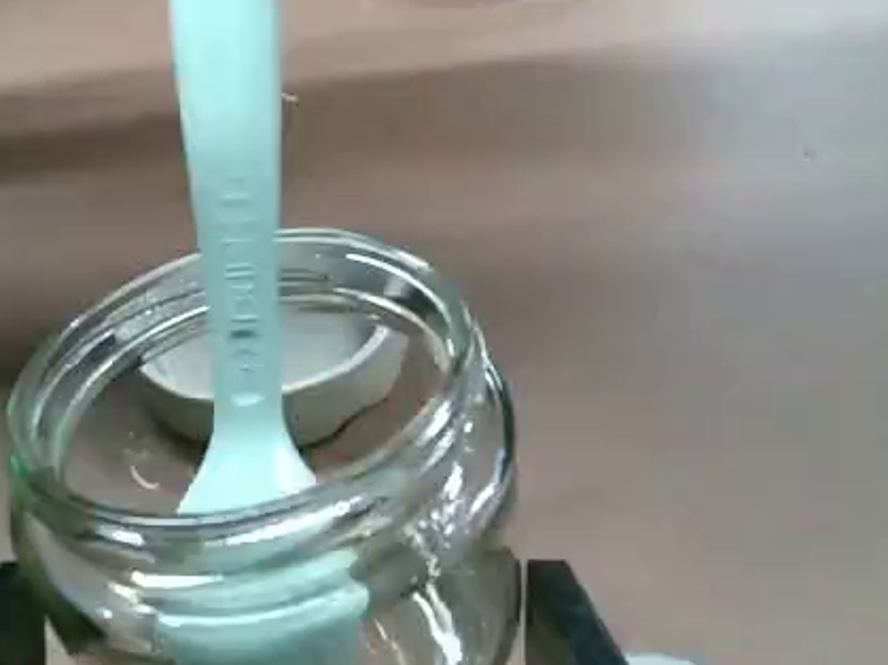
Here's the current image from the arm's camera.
The end effector reaches the spoon seen at <229, 195> with its fingertips after moving 0.8 cm to the left, 7.1 cm up and 1.5 cm back.
